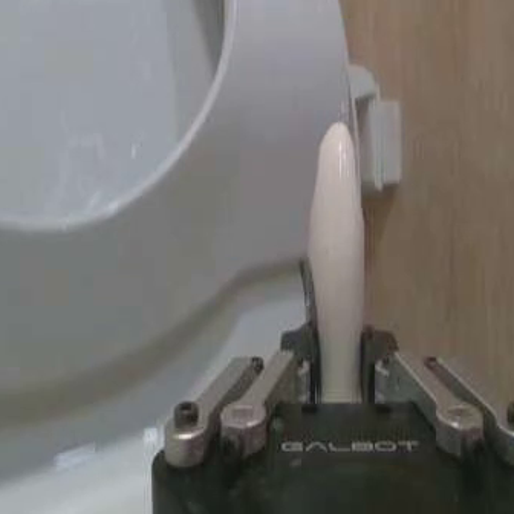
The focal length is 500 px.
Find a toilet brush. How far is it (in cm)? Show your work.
Pixel: (335, 253)
Opposite edges: (308, 264), (363, 262)
Span in pixels = sqrt((363 - 308)^2 + (264 - 262)^2) = 55 px
Physical span: about 2.1 cm
Distance from the camera = focal length * physical span / span in pixels = 500 * 2.1 / 55 = 19.1 cm
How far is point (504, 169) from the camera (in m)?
0.595
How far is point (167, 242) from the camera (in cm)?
25.4
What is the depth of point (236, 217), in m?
0.275
